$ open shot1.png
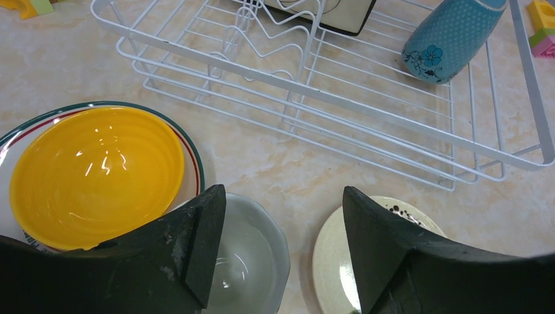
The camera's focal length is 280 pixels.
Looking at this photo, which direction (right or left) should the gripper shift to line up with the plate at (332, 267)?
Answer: Right
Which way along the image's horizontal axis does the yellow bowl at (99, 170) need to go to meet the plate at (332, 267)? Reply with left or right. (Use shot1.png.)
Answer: Right
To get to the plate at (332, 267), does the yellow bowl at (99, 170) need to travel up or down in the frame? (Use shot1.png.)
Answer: Down
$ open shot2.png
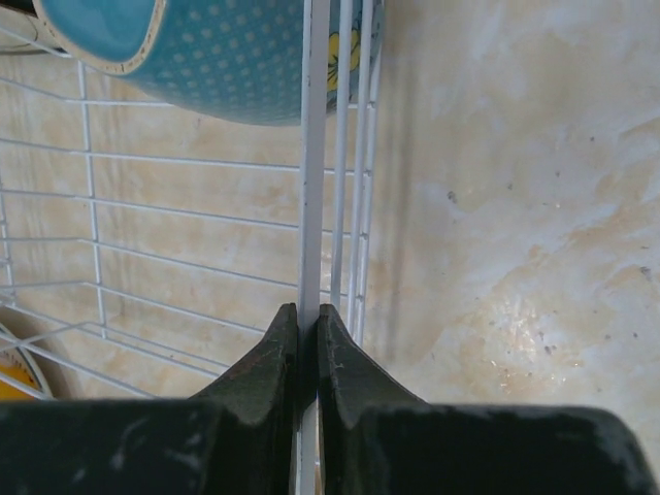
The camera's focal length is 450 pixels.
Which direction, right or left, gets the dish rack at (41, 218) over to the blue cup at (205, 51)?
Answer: Right
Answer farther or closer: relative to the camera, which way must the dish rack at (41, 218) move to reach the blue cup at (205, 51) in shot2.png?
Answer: Closer
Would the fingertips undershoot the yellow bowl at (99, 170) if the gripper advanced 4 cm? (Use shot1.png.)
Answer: Yes
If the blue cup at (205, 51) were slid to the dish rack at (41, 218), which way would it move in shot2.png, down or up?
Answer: Down
